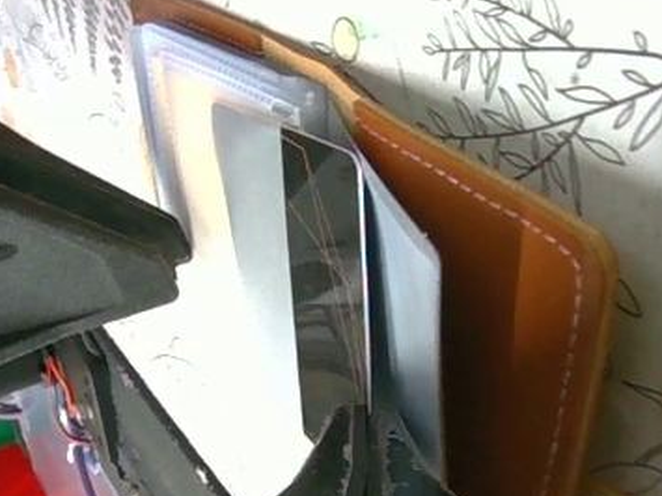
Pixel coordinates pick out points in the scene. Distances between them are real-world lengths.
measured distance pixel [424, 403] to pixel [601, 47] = 6 centimeters
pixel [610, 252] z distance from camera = 10 centimeters
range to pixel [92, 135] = 30 centimeters
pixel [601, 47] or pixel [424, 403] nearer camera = pixel [601, 47]
